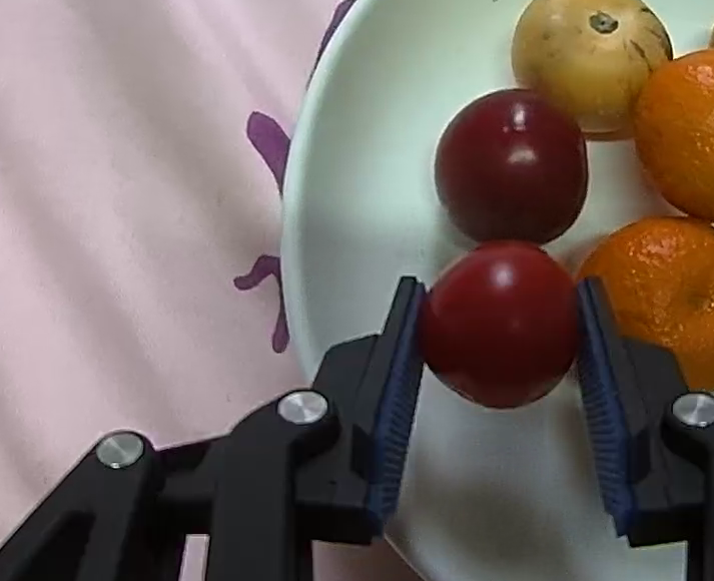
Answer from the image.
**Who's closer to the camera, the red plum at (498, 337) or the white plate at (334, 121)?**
The red plum.

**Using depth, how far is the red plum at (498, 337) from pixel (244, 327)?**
86 millimeters.

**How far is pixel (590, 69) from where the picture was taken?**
144 millimeters.

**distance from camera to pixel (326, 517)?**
78 millimeters.

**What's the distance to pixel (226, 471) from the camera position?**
78 millimeters.

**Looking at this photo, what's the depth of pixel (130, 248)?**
179 millimeters.

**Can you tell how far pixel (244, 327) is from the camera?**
172 millimeters.

